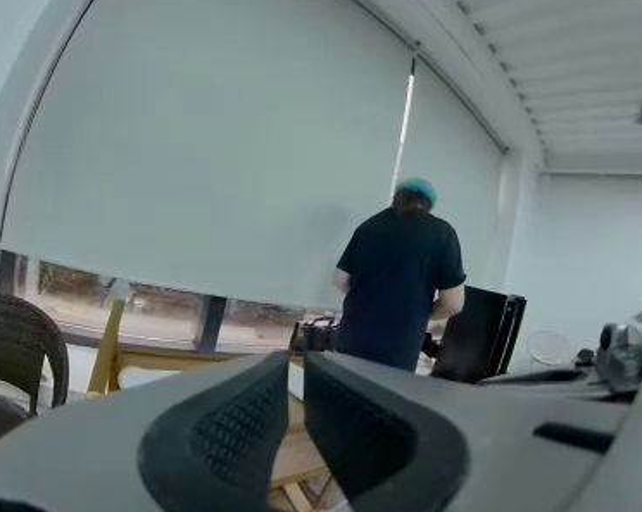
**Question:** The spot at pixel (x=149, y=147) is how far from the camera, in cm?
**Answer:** Around 78 cm.

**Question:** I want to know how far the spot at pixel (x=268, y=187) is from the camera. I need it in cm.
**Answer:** Maybe 108 cm.

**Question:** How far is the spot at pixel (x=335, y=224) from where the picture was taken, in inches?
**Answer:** It's roughly 52 in from the lens.

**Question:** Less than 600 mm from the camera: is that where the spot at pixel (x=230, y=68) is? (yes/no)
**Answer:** No.

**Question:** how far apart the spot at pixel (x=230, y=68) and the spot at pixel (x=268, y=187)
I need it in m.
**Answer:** Straight line: 0.54 m.

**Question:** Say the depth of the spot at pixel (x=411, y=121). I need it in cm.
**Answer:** The camera is 155 cm from the spot at pixel (x=411, y=121).

